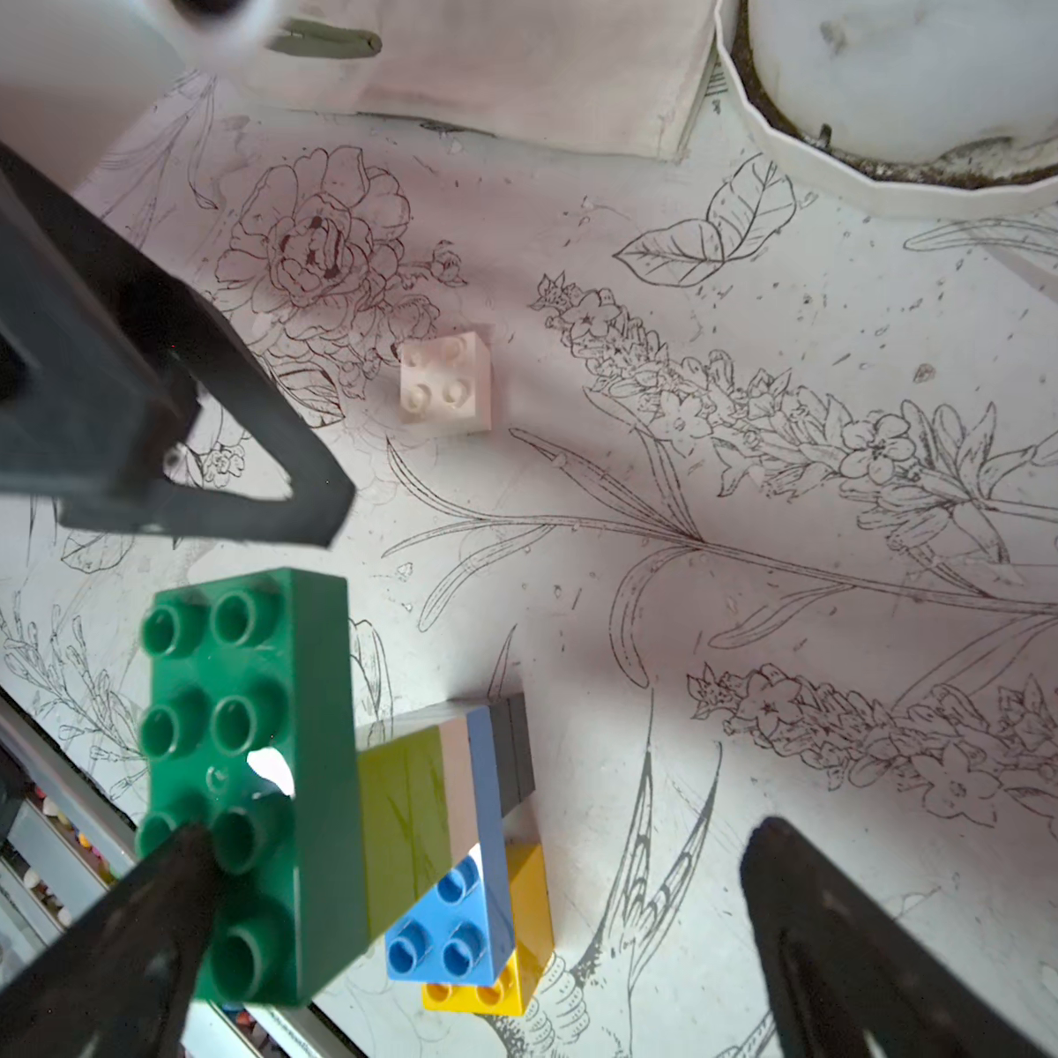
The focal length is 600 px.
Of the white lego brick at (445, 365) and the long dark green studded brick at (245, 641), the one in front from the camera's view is the long dark green studded brick.
